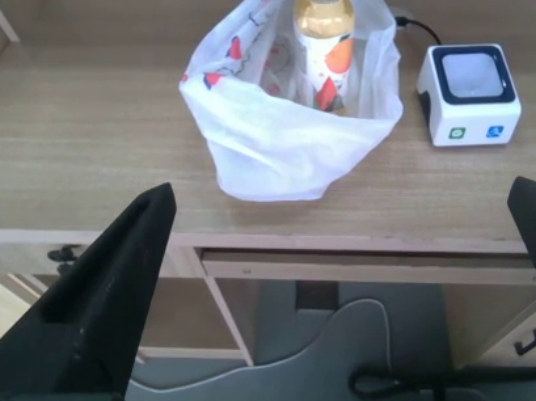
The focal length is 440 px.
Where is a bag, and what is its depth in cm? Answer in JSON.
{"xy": [287, 147], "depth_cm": 43.3}
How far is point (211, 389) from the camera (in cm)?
105.8
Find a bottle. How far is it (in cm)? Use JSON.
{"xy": [324, 15], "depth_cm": 44.1}
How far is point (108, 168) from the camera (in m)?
0.514
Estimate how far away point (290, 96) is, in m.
0.575
